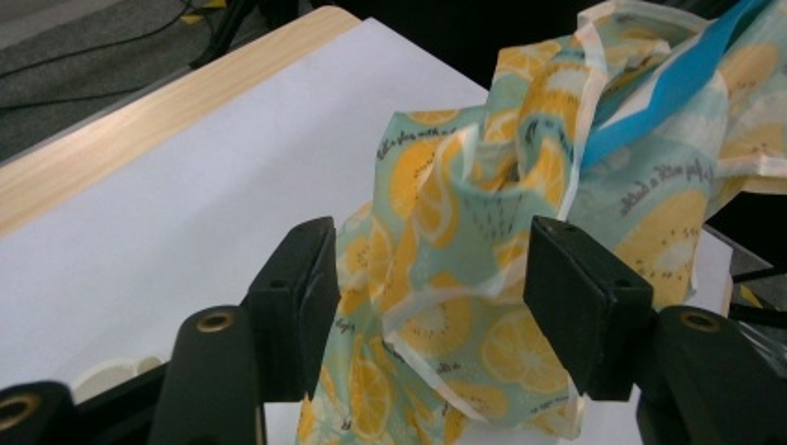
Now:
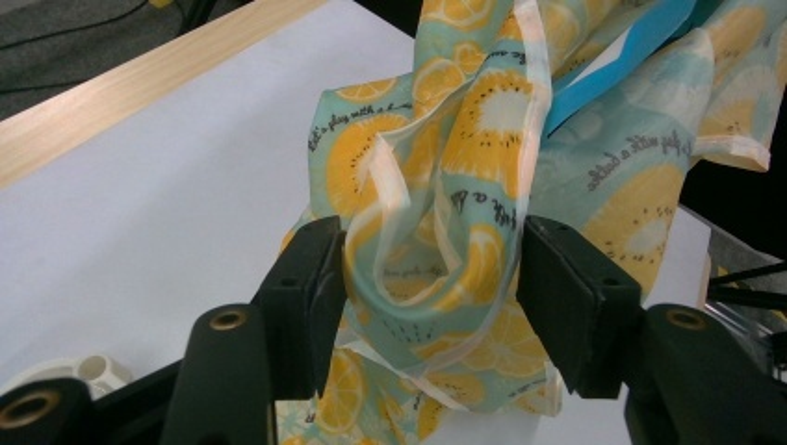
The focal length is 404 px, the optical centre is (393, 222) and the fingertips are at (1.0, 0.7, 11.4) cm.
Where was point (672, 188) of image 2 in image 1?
[697, 210]
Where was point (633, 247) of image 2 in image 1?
[662, 265]
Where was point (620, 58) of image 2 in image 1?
[649, 109]
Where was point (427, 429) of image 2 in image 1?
[453, 435]
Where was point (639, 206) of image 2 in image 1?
[667, 228]
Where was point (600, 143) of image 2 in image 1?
[630, 173]
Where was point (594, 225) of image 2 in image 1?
[626, 245]
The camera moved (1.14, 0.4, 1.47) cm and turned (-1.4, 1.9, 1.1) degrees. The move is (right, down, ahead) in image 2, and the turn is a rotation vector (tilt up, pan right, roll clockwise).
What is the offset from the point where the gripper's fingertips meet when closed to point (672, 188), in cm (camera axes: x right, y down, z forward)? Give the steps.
Match in image 1: (697, 210)
Lens distortion: small
Corrected for the turn = (697, 210) rotated by (1.4, -1.9, -1.1) degrees = (676, 195)
Disparity in y = 195 - 188 = 7 px, too small to triangulate
Depth ≈ 13.2 cm
Right of the camera = (x - centre x) * depth / focal length = (672 - 393) * 13.2 / 404 = 9.1 cm
Down from the camera = (y - centre y) * depth / focal length = (188 - 222) * 13.2 / 404 = -1.1 cm
Offset = (right, down, depth) - fingertips = (9.1, -1.1, 13.2) - (1.0, 0.7, 11.4) = (8.1, -1.8, 1.8) cm
Between the fingers? no
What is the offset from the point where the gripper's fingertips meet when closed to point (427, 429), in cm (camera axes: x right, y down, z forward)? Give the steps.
Match in image 1: (453, 435)
Lens distortion: small
Corrected for the turn = (453, 435) rotated by (1.4, -1.9, -1.1) degrees = (443, 421)
Disparity in x = 443 - 427 = 16 px
Pixels from centre = 443 - 393 = 50 px
Depth = (focal length * move right - pixels from centre * move ahead) / disparity = (404 * 1.14 - 50 * 1.47) / 16 = (460.56 - 73.5) / 16 = 387.06 / 16 = 24.2 cm
Right of the camera = (x - centre x) * depth / focal length = (427 - 393) * 24.2 / 404 = 2.0 cm
Down from the camera = (y - centre y) * depth / focal length = (429 - 222) * 24.2 / 404 = 12.4 cm
Offset = (right, down, depth) - fingertips = (2.0, 12.4, 24.2) - (1.0, 0.7, 11.4) = (1.0, 11.7, 12.8) cm
Between the fingers? no
